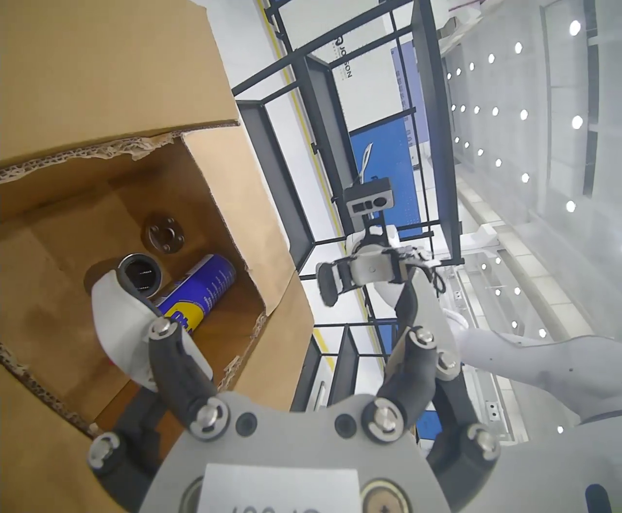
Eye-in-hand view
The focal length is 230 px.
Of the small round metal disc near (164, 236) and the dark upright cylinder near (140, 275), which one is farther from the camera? Looks like the small round metal disc.
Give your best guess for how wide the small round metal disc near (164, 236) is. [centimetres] Roughly 6.2 centimetres.
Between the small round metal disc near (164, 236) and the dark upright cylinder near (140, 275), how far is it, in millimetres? The distance is about 95 millimetres.
